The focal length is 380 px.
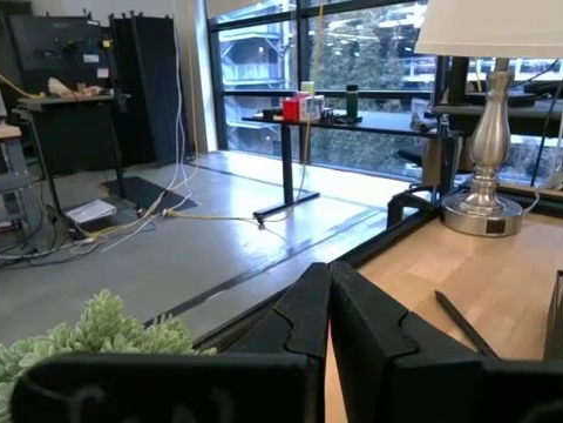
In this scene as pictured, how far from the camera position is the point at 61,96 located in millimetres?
2790

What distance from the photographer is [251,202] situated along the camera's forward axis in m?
3.449

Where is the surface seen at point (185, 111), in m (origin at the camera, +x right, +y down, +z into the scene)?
(-1.234, -1.297, 4.949)

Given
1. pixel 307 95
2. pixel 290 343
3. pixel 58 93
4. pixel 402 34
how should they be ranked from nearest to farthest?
pixel 290 343 → pixel 307 95 → pixel 58 93 → pixel 402 34

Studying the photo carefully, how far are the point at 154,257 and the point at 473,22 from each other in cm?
234.6

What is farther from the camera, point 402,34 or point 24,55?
point 402,34

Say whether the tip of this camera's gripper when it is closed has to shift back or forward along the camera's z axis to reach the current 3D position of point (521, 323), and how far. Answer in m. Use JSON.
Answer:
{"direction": "forward", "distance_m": 0.278}

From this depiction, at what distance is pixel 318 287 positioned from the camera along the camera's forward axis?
3.40 inches

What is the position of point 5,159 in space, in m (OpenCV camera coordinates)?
(-1.854, -0.350, 2.568)

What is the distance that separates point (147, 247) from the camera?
8.722 feet

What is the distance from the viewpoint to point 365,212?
3.181 meters

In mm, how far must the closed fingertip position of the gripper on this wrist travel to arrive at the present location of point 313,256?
2361

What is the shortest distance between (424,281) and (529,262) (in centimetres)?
16.5

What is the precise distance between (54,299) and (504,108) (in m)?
2.301

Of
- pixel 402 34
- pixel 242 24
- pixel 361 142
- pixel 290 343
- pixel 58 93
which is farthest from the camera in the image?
pixel 242 24

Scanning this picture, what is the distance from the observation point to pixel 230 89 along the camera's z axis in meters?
5.085

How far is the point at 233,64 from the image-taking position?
195.20 inches

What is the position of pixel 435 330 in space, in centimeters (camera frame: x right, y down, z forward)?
(2.7, 2.1, 6.6)

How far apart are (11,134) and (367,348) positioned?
3.010 m

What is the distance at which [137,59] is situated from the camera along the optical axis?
4.244 metres

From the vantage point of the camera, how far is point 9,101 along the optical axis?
2934 millimetres

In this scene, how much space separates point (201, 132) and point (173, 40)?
113.1 centimetres

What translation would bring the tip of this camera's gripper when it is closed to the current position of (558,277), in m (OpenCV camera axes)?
(0.290, 0.052, 0.293)

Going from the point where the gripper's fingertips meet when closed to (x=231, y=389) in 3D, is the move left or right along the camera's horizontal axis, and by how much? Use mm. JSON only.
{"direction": "left", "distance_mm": 17}

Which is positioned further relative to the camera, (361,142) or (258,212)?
(361,142)

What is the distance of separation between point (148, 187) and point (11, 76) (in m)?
1.440

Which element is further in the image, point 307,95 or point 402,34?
point 402,34
